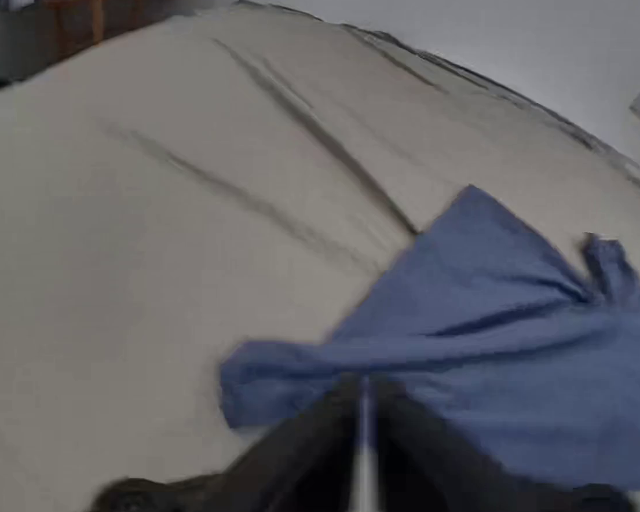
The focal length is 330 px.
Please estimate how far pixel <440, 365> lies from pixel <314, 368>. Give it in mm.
101 mm
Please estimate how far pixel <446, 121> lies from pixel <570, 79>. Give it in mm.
837 mm
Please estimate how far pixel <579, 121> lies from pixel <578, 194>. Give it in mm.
778 mm
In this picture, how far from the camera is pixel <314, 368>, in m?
0.229 m
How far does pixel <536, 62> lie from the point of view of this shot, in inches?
35.4 in
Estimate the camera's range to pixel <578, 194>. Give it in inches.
21.8 in
